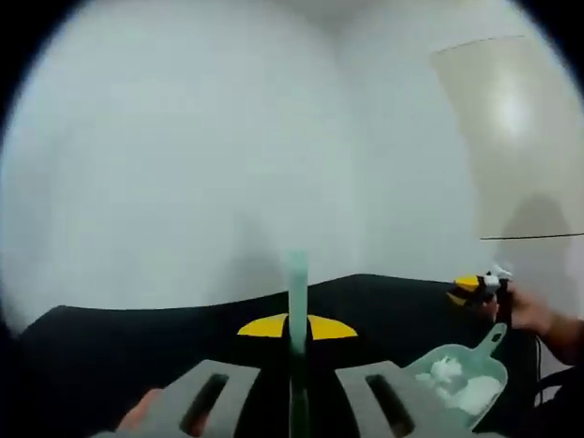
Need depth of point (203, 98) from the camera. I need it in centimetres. 49.2 centimetres
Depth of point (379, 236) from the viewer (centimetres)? 76.1 centimetres
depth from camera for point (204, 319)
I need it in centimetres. 39.5 centimetres
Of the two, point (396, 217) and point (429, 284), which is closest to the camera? point (429, 284)
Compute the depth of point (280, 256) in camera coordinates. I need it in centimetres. 62.8 centimetres
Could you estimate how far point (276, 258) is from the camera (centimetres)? 61.9 centimetres
